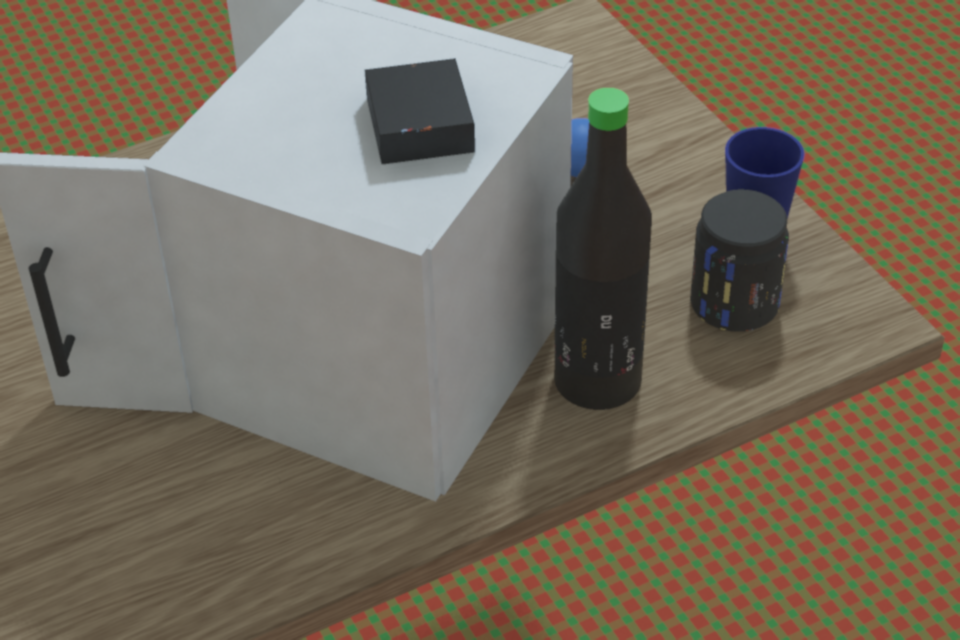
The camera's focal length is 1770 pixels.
Pixel 752,139 is how far from the camera?
=> 160 cm.
What's the distance between the box at 419,111 and the bottle at 602,267?
=> 19 cm.
Please determine how far apart the jar at 739,260 and pixel 463,573 are.
=> 102 cm.
Compute the depth of pixel 396,413 in camera coordinates.
=> 138 cm.
How far apart, point to point, are pixel 396,413 and pixel 411,454?
=> 4 cm.
Tell me the distance from the viewpoint to the jar at 739,260.
=> 150 cm.
